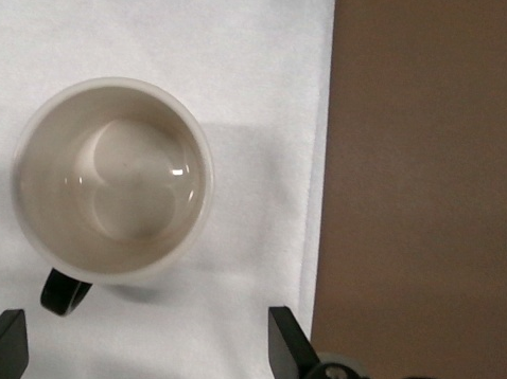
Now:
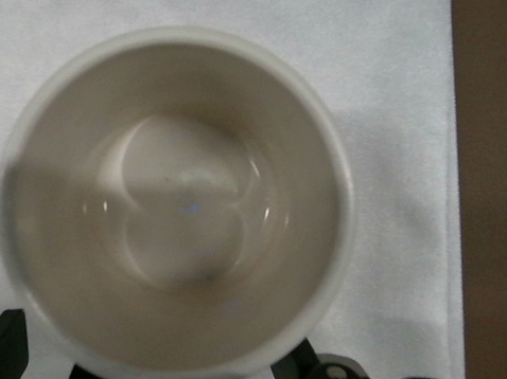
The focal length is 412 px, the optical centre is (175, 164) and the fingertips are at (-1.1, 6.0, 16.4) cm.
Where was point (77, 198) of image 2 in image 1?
[61, 174]
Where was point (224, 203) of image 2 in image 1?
[163, 184]
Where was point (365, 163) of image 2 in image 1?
[260, 160]
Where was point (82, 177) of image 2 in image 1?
[64, 159]
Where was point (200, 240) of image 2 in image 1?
[145, 208]
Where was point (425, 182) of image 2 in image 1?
[295, 176]
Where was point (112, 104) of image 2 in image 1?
[87, 110]
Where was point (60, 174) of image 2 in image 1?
[49, 156]
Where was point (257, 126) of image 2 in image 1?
[185, 131]
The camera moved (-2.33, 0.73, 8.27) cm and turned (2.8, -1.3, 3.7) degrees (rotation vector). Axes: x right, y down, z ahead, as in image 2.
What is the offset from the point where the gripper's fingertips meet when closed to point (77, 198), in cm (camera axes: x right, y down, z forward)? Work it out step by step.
Match in image 1: (61, 174)
Lens distortion: small
Without the rotation = (61, 174) rotated by (-2.8, 1.3, -3.7) degrees = (72, 201)
Parallax in x = 72 - 77 = -5 px, too small to triangulate
Estimated depth: about 17.5 cm
Right of the camera = (x - centre x) * depth / focal length = (77 - 175) * 17.5 / 412 = -4.2 cm
Down from the camera = (y - centre y) * depth / focal length = (198 - 164) * 17.5 / 412 = 1.4 cm
From the fingertips = (right, down, depth) - fingertips = (-4.2, 1.4, 17.5) - (-1.1, 6.0, 16.4) = (-3.1, -4.6, 1.1) cm
Between the fingers? no
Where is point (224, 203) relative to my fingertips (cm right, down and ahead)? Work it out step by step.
Match in image 1: (163, 184)
Lens distortion: small
Without the rotation = (163, 184) rotated by (-2.8, 1.3, -3.7) degrees = (174, 205)
Parallax in x = 174 - 224 = -50 px
Pixels from centre = 174 - 175 = -1 px
Depth = (focal length * move right - pixels from centre * move ahead) / parallax = (412 * (-2.33) - (-1) * 8.27) / (-50) = (-959.96 - (-8.27)) / (-50) = -951.69 / (-50) = 19.0 cm
Right of the camera = (x - centre x) * depth / focal length = (224 - 175) * 19.0 / 412 = 2.3 cm
Down from the camera = (y - centre y) * depth / focal length = (203 - 164) * 19.0 / 412 = 1.8 cm
From the fingertips = (right, down, depth) - fingertips = (2.3, 1.8, 19.0) - (-1.1, 6.0, 16.4) = (3.4, -4.2, 2.6) cm
Between the fingers? no
